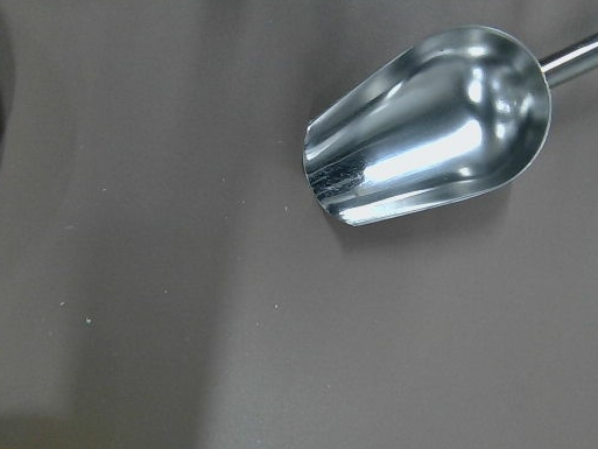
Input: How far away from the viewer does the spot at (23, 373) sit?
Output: roughly 34.2 cm
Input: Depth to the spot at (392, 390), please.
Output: roughly 34.1 cm
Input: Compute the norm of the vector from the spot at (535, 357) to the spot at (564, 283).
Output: roughly 5.2 cm
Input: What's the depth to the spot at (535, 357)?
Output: roughly 34.1 cm
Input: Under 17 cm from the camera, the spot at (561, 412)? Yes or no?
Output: no
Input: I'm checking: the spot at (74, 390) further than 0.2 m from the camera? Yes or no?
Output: yes
